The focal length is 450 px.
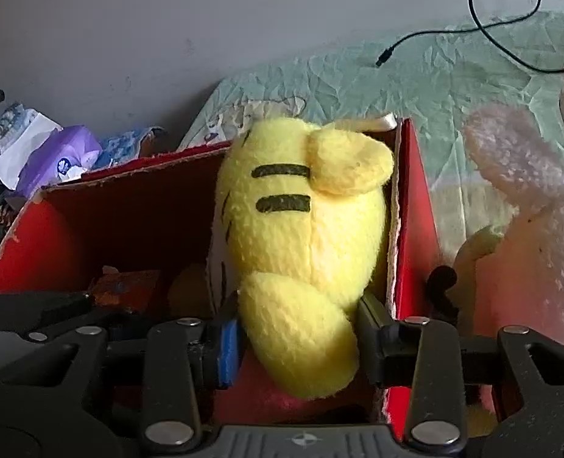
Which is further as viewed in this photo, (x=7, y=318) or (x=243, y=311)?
(x=7, y=318)

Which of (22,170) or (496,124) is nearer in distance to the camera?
(496,124)

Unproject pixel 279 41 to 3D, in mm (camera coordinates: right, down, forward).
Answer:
(-6, -264, 603)

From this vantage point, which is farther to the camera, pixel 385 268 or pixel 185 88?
pixel 185 88

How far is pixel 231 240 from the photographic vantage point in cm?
14.5

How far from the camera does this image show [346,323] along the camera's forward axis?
119mm

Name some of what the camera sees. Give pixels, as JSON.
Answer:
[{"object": "box", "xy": [413, 209]}]

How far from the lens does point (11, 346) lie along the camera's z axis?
137 mm

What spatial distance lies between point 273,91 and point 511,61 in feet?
0.978

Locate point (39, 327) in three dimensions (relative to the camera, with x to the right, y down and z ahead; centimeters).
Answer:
(-9.7, 4.1, 16.0)

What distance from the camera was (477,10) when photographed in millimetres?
496

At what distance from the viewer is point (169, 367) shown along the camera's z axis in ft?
0.249

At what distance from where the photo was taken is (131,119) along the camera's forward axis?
0.781 meters

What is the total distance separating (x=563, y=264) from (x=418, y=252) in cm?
7.4

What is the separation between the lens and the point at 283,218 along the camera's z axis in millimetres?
140

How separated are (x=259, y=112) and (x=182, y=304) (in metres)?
0.307

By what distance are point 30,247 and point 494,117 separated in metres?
0.334

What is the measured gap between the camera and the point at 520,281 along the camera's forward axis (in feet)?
0.480
